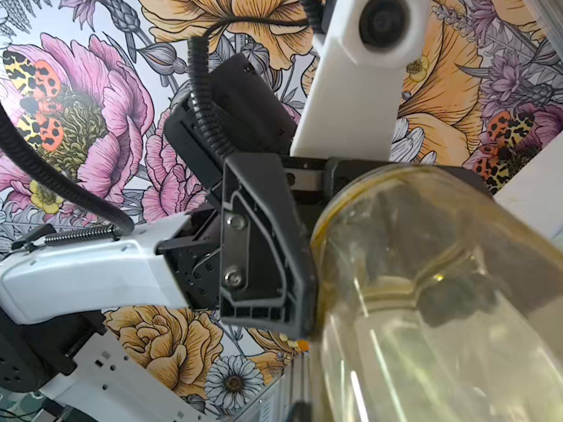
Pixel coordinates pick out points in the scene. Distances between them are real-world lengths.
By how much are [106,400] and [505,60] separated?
0.740 metres

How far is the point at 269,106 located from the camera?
0.237m

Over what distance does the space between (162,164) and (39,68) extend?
9.15 inches

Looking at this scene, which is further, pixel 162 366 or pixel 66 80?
pixel 162 366

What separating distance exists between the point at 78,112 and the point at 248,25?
31.8 centimetres

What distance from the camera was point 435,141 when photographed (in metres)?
0.666

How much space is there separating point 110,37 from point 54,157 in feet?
0.721

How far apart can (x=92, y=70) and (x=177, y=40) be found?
0.486 feet

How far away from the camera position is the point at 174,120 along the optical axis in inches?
10.39

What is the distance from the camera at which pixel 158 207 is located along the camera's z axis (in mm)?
736

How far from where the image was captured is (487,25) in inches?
23.80

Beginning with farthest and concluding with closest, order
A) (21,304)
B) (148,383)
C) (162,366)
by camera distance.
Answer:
(162,366), (148,383), (21,304)

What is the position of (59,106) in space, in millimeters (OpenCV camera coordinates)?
(-363, -164, 697)

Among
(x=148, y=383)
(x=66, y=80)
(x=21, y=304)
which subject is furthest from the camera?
(x=66, y=80)

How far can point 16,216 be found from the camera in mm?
759

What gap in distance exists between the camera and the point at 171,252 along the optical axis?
0.286 metres

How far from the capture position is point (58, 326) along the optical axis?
1.349ft

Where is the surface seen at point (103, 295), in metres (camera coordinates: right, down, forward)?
(-0.141, 0.064, 0.337)

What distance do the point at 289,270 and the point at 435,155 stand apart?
2.116ft

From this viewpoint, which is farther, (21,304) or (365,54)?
(21,304)

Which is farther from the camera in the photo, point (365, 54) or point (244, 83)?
point (244, 83)

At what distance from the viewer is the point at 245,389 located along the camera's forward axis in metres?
0.833

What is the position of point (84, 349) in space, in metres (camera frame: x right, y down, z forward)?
(-0.195, 0.132, 0.427)
